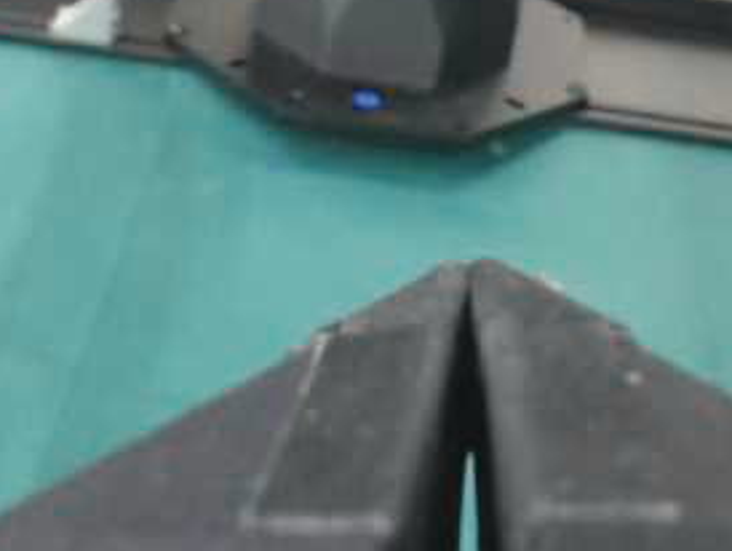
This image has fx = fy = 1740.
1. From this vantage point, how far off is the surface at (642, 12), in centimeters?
91.5cm
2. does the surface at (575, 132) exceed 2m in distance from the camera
nope
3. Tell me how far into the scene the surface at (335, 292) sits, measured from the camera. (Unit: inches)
26.0in
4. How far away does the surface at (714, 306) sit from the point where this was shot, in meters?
0.688m
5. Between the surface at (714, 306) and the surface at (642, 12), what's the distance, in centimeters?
27.4cm
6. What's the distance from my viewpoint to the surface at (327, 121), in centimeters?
74.0cm
